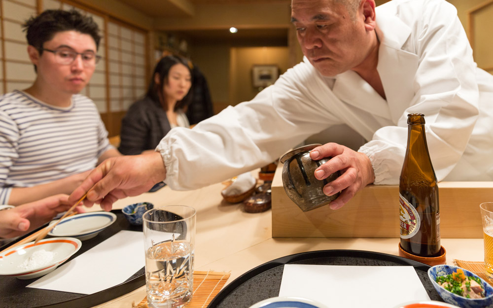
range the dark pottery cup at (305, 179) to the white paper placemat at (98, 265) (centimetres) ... 36.6
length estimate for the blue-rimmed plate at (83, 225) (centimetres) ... 13.9
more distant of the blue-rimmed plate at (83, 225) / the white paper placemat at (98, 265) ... blue-rimmed plate
